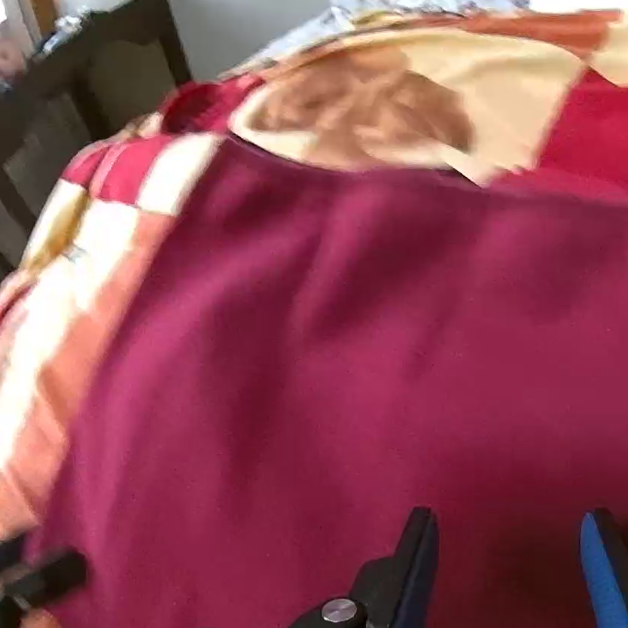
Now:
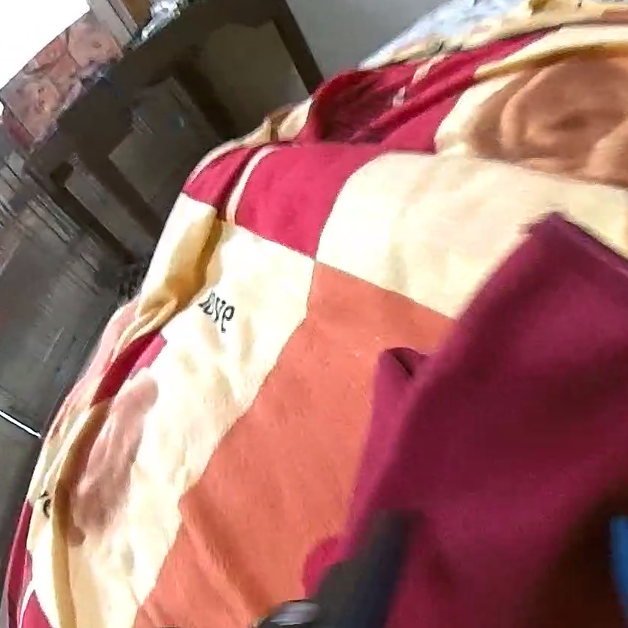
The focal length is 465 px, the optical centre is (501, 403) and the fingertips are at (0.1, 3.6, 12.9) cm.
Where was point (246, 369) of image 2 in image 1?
[89, 288]
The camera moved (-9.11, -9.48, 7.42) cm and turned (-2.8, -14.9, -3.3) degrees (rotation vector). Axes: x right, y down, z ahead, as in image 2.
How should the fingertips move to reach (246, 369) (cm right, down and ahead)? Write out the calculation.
In image 1: (89, 288)
Lens distortion: too large to triangulate
Depth by eye ≈ 21.9 cm
Right of the camera ≈ -13.5 cm
Down from the camera ≈ -1.8 cm
Offset = (right, down, depth) - fingertips = (-13.5, -1.8, 21.9) - (0.1, 3.6, 12.9) = (-13.6, -5.4, 9.0) cm
Is that point where the fingertips would close? no
